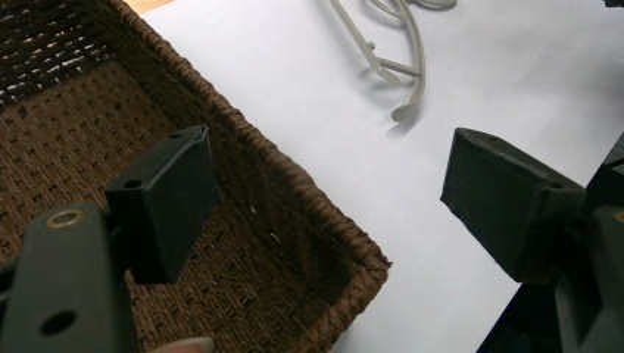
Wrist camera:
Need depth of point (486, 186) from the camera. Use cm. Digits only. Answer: 9.0
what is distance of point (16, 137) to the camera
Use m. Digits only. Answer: 0.287
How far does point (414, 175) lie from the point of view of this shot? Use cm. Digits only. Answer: 27.5
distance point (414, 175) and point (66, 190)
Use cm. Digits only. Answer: 28.9
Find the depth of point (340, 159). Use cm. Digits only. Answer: 28.4
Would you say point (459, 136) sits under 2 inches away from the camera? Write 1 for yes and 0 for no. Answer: 0
